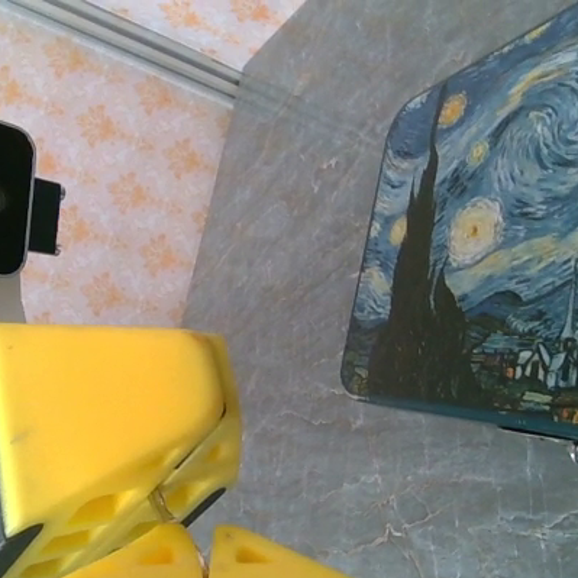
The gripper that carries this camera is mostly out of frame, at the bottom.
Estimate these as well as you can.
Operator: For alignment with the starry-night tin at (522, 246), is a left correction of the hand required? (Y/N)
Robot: N
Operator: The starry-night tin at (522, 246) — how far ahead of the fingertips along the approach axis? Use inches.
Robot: 3.7 in more.
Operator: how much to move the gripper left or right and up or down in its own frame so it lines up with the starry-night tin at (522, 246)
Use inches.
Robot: Go 3.6 in to the right and 1.0 in up.
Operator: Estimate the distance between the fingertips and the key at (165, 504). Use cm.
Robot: Around 1.3 cm, I'd say.
